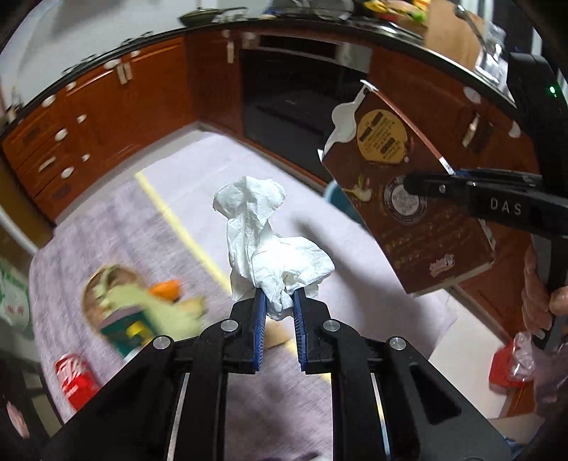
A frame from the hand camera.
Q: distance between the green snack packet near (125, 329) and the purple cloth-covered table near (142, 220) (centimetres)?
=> 21.7 centimetres.
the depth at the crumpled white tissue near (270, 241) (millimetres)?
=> 110 millimetres.
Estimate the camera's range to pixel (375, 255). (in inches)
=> 11.7 inches.
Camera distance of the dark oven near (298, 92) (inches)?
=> 28.3 inches.
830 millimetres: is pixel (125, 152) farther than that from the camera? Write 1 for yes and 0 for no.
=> 1
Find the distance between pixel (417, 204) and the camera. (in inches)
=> 6.1 inches.
